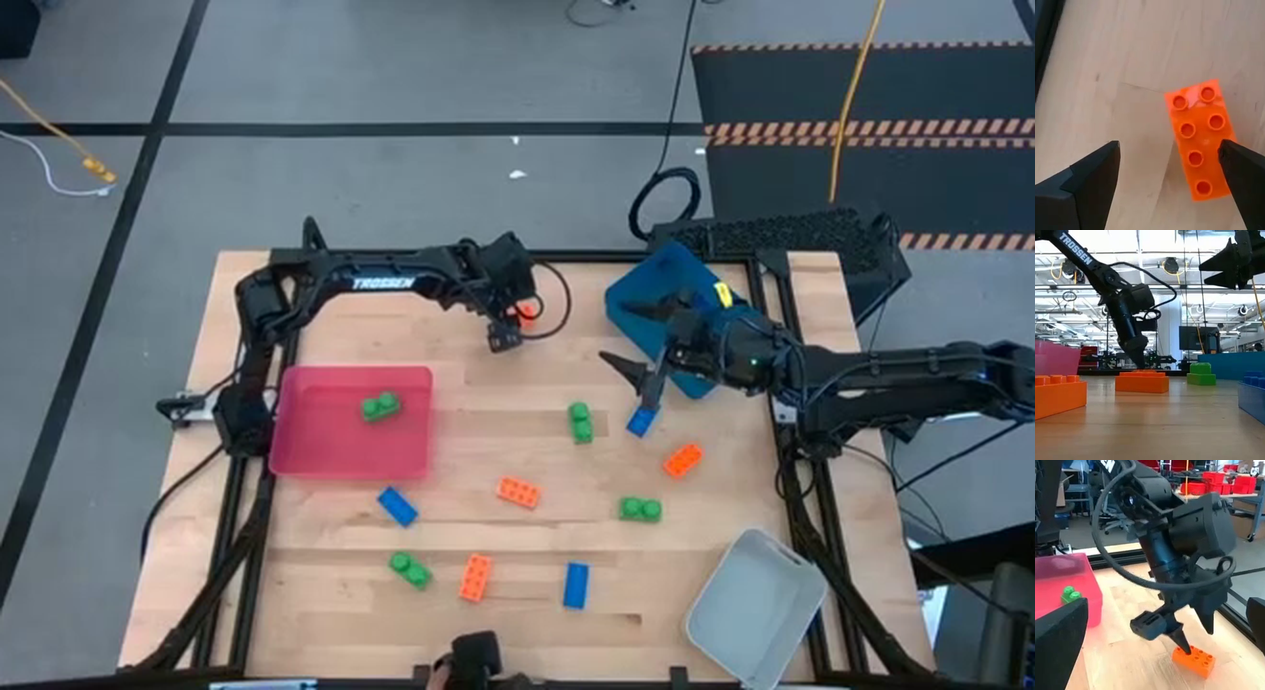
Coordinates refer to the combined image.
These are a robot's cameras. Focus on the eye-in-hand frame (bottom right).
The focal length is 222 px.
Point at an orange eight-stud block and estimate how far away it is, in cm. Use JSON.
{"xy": [1195, 657], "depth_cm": 35.3}
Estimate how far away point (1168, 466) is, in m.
3.796
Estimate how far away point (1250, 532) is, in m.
3.365
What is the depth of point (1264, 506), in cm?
314.2
